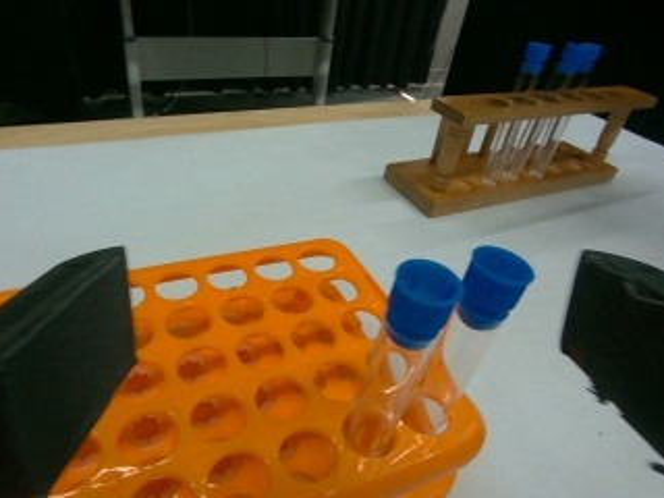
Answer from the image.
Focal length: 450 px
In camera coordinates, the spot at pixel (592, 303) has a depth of 8 centimetres.
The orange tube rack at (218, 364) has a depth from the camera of 17 centimetres.
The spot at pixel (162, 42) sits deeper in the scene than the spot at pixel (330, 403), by 141 centimetres.
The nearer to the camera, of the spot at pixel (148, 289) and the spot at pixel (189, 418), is the spot at pixel (189, 418).
